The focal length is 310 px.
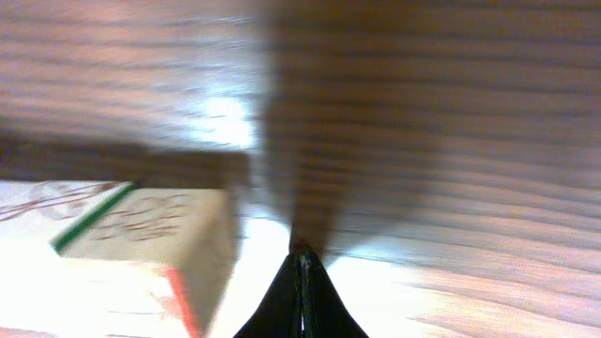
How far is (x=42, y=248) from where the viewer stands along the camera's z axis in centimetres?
7.7

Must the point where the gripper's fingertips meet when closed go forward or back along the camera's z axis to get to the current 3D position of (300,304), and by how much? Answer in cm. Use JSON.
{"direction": "back", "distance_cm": 2.7}

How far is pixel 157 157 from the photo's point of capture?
0.085 meters

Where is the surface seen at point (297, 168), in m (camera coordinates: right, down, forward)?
(0.000, 0.000, 0.081)

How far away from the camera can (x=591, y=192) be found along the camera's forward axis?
72 mm

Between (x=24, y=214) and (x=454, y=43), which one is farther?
(x=24, y=214)

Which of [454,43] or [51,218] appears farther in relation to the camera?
[51,218]

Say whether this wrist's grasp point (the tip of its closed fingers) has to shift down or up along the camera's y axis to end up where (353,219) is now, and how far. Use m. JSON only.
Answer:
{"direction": "up", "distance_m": 0.020}

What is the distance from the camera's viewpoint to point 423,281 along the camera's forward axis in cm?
9.2

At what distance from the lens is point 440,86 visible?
67 millimetres

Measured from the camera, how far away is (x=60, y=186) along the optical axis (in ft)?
0.307

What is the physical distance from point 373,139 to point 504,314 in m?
0.072

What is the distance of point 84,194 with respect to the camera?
0.091 meters

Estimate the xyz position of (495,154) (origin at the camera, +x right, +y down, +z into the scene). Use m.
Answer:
(0.047, -0.003, 0.071)

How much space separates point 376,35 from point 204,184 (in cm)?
5.9

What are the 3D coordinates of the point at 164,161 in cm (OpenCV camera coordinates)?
(-3.7, -0.2, 8.5)

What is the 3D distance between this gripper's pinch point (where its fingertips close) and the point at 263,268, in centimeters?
1.2

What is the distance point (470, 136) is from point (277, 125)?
0.045 metres

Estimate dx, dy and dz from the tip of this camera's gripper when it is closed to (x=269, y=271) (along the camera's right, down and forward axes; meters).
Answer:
(-0.009, -0.001, 0.004)

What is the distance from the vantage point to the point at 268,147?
79 mm

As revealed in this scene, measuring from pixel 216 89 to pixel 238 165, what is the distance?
0.068 feet

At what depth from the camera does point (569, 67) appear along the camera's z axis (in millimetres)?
61

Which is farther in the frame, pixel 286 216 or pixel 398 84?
pixel 286 216

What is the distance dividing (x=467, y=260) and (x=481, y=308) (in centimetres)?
2.1

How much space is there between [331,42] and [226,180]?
4.5cm
